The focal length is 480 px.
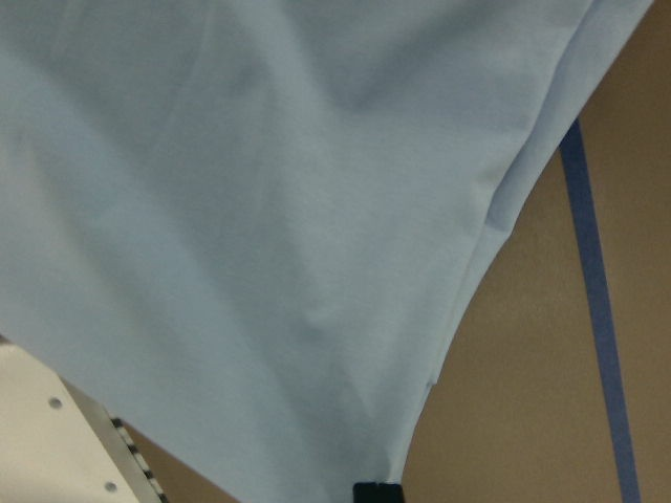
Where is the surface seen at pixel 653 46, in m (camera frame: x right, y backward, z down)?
(0.125, -0.190, -0.080)

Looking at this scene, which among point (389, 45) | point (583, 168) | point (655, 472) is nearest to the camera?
point (389, 45)

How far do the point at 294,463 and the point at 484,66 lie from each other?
0.18 meters

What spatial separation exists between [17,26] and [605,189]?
248mm

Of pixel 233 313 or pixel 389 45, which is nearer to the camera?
pixel 389 45

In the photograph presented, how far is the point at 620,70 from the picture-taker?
0.19 meters

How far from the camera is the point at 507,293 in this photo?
0.750ft

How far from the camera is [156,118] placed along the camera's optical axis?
19.8 cm

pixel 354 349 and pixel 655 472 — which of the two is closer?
pixel 354 349

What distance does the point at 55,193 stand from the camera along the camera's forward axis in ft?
0.63

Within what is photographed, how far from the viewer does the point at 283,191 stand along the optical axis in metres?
0.19

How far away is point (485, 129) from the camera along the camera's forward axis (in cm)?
18.8

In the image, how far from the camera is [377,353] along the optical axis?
20.1cm

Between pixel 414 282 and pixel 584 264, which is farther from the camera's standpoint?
pixel 584 264

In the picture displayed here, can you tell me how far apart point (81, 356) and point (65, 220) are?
0.192ft

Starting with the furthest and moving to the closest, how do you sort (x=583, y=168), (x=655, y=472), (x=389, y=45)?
(x=655, y=472) → (x=583, y=168) → (x=389, y=45)

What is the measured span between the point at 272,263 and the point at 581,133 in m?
0.14

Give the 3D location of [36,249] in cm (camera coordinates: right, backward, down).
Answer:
(-12.3, -19.8, 0.0)

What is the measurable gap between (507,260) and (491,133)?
6.4cm

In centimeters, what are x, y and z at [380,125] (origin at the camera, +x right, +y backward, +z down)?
(1.7, -19.1, -4.9)

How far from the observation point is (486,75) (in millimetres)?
185

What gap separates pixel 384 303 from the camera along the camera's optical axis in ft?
0.66

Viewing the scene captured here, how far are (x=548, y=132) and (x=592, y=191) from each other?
0.04 metres
